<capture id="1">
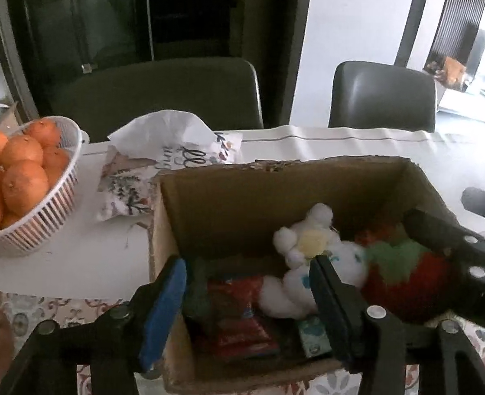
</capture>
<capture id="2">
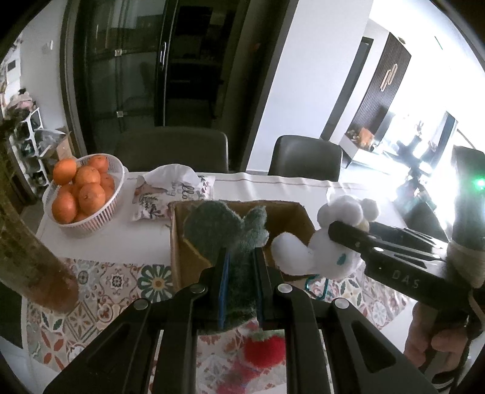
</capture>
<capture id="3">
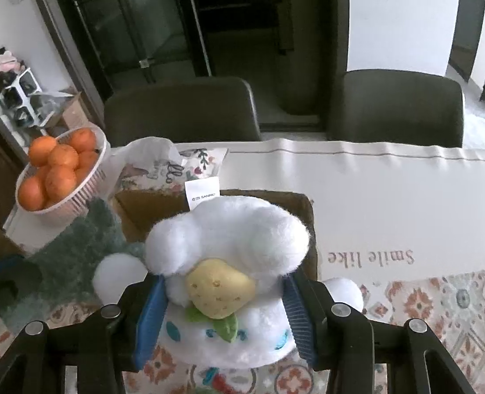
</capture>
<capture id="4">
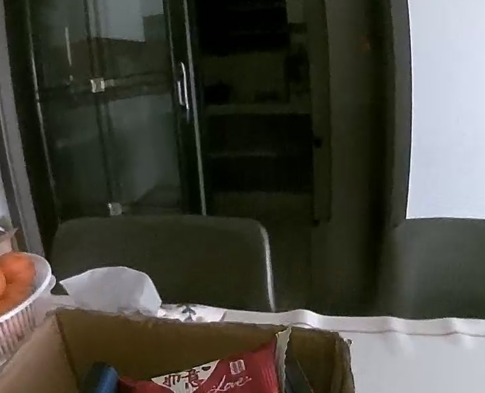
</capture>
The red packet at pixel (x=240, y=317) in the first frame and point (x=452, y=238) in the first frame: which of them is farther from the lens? the red packet at pixel (x=240, y=317) in the first frame
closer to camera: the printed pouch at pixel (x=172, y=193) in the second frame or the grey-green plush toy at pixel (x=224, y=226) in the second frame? the grey-green plush toy
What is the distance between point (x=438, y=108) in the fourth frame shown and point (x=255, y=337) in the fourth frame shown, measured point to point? 117.9cm
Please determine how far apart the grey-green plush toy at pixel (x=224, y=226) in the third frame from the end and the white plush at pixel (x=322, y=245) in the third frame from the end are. 9.0cm
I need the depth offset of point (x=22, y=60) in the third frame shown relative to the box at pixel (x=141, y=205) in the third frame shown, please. 83.4cm
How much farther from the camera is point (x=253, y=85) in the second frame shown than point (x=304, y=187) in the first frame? 101.9cm
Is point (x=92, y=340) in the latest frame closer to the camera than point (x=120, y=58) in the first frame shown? yes
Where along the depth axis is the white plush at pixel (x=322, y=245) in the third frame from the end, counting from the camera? 15.6cm
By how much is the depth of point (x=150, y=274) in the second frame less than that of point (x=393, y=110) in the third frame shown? 18.3cm
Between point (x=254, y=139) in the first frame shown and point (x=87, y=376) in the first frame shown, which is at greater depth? point (x=254, y=139) in the first frame shown
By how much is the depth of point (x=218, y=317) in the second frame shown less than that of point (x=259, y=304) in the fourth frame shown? 51.2cm
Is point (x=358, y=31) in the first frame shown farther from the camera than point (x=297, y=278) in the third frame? yes
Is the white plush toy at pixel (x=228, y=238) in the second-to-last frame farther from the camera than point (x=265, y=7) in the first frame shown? no
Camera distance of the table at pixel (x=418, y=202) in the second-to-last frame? 41.4cm
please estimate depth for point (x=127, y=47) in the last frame 141.9cm
